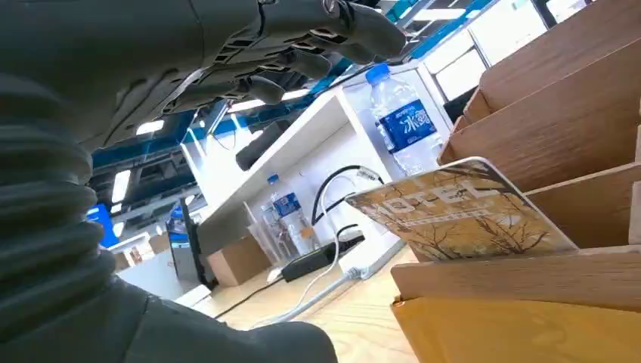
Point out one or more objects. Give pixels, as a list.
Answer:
- wooden organizer [558, 113]
- water bottle [401, 122]
- golden card [462, 212]

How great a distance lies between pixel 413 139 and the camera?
388mm
